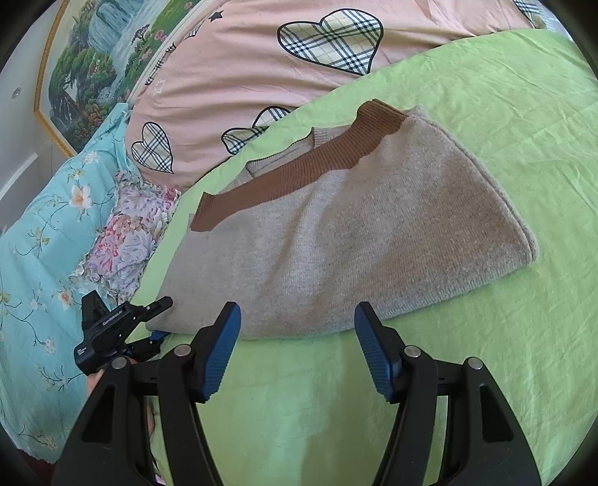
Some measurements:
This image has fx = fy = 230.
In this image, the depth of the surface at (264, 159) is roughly 42cm.
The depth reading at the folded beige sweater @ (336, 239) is 20cm.
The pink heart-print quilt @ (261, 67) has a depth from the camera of 38cm.
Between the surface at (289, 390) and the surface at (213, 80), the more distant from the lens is the surface at (213, 80).
